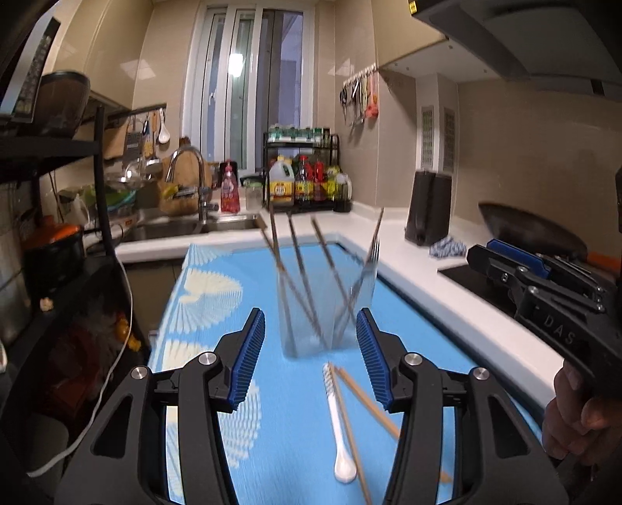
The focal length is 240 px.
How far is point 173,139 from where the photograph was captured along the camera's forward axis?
1.028 meters

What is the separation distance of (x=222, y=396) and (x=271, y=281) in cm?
53.6

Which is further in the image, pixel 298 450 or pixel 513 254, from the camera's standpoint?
pixel 298 450

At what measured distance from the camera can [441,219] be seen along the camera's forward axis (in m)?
0.679

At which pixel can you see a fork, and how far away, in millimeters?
(367, 264), 335 millimeters

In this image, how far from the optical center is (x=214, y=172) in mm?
1165

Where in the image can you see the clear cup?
(325,311)

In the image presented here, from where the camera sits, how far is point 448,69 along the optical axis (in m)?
0.647

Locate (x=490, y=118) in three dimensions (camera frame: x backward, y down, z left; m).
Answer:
(-0.670, -0.559, -0.744)

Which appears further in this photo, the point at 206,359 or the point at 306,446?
the point at 306,446

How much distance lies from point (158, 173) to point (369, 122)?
106.8 centimetres

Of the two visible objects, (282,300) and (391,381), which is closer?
(391,381)

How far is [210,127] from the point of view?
117.7cm

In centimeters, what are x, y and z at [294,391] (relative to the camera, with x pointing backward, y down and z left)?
(-29.1, 19.3, 2.4)

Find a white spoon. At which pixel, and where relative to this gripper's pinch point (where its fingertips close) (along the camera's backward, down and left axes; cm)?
(338,424), offset (-10.5, 17.4, -3.3)

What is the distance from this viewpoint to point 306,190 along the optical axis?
3.895 feet

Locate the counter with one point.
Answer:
(393, 241)

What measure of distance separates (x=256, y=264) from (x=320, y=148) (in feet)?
2.752

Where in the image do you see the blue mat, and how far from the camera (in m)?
(218, 303), 0.485 m

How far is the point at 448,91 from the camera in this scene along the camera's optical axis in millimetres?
761

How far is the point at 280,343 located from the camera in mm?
386

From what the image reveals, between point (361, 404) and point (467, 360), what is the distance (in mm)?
209
